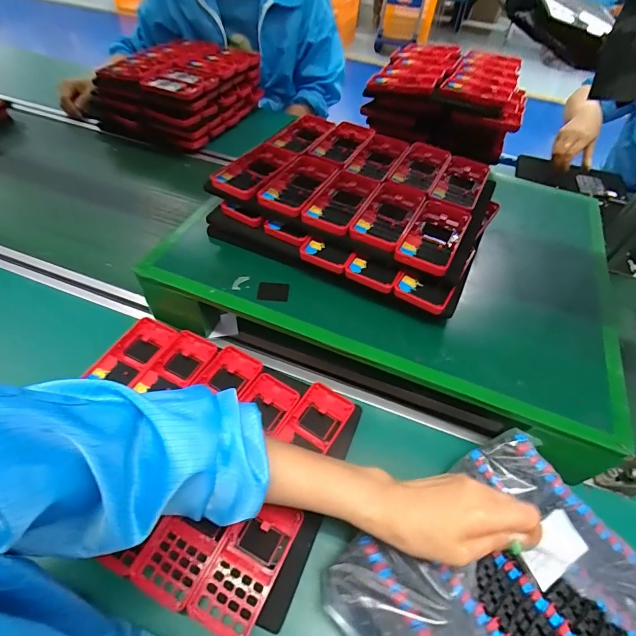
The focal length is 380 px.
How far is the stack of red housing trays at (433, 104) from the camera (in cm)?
86.5
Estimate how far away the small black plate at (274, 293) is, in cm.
48.0
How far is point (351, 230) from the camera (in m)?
0.511
